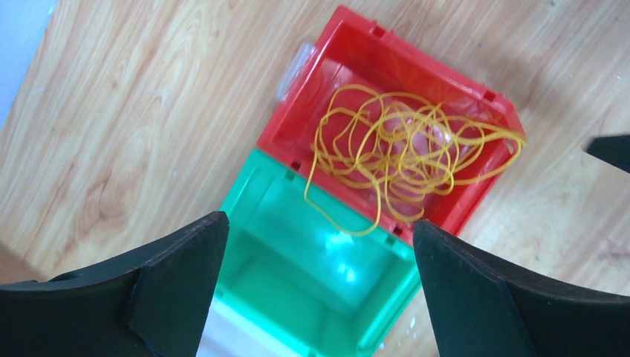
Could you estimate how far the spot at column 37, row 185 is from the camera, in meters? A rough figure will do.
0.36 meters.
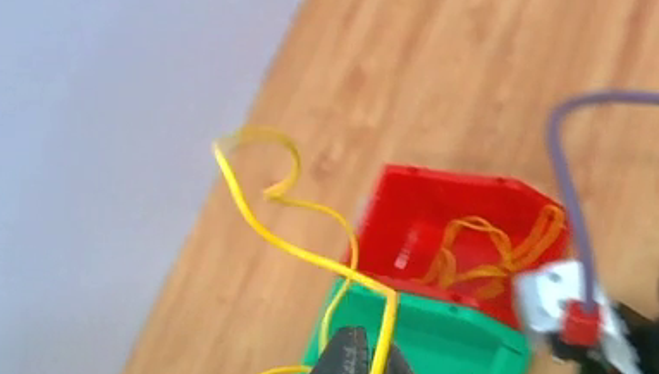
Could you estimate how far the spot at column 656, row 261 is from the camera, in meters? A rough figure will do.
0.62 meters.
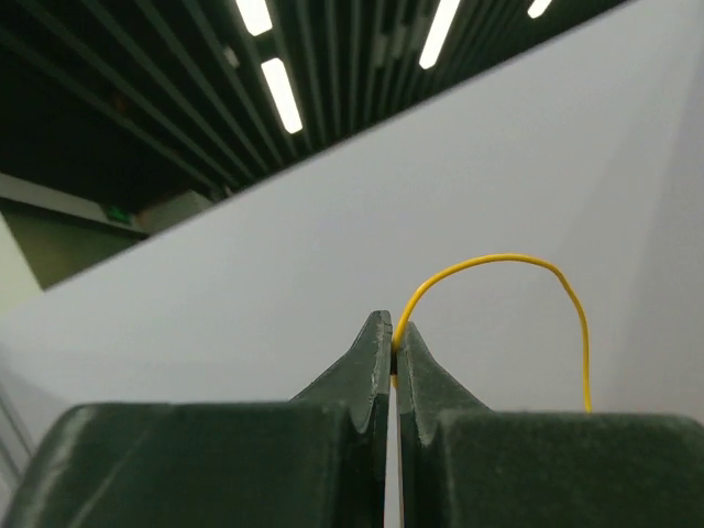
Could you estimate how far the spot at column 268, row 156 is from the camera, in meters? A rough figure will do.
4.41 meters.
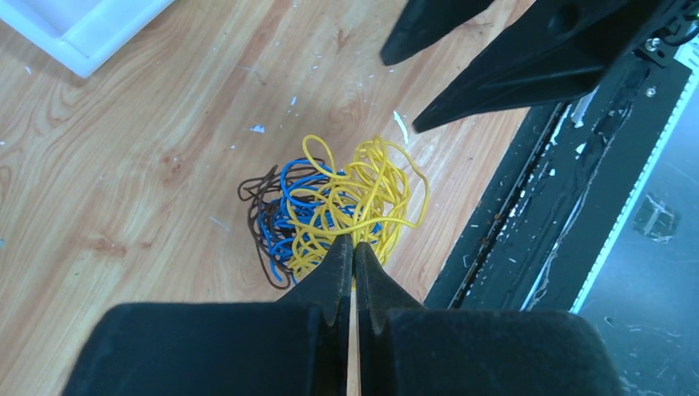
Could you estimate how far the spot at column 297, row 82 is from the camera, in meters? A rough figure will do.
0.33 meters.
